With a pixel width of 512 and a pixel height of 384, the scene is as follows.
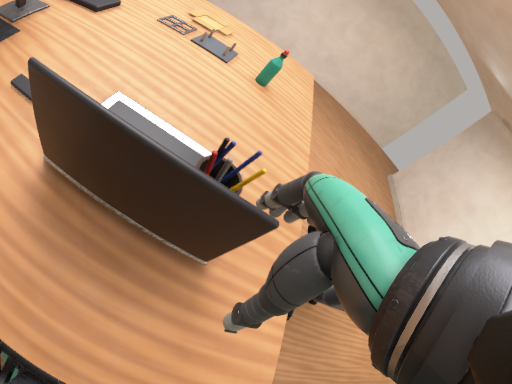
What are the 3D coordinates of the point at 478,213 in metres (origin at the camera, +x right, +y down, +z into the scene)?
(3.201, 0.309, 2.067)

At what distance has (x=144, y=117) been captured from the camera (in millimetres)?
530

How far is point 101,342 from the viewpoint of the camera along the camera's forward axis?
27.7 centimetres

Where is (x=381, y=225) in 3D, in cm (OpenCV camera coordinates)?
(5.2, 1.4, 8.3)

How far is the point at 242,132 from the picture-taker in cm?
76.7

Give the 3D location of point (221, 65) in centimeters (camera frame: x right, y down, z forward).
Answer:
(-15.9, -58.2, 90.8)

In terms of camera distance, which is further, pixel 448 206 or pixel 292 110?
pixel 448 206

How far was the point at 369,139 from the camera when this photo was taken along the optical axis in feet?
14.705

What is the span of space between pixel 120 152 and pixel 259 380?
1.833 ft

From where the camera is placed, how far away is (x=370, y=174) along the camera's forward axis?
136.59 inches

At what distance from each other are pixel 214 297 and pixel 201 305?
0.037 metres

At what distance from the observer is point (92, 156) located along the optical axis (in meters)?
0.276

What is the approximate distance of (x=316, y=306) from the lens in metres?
1.553

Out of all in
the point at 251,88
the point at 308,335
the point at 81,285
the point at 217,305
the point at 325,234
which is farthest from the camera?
the point at 308,335

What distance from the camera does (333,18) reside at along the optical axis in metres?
3.041

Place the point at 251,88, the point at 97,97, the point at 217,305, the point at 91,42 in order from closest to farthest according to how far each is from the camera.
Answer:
the point at 217,305, the point at 97,97, the point at 91,42, the point at 251,88

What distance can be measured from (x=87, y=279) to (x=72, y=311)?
0.073 m

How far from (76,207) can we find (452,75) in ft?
18.762

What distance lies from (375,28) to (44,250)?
485.6 centimetres

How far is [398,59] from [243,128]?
14.489 ft

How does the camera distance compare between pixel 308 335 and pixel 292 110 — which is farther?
pixel 308 335

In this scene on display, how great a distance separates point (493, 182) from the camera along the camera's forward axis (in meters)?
1.968

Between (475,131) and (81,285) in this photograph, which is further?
(475,131)
